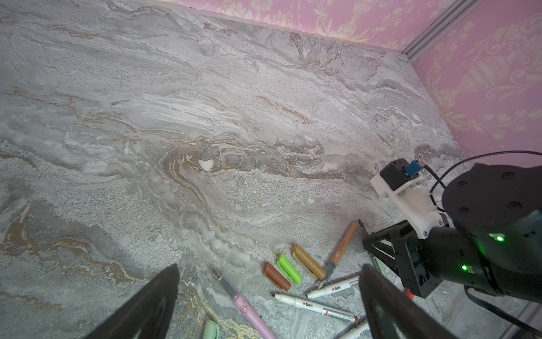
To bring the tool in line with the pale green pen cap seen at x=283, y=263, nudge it right.
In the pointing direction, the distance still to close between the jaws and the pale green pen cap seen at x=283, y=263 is 11.4 centimeters.
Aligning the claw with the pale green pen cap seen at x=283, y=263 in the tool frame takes 2.0 centimeters right and 13.9 centimeters down.
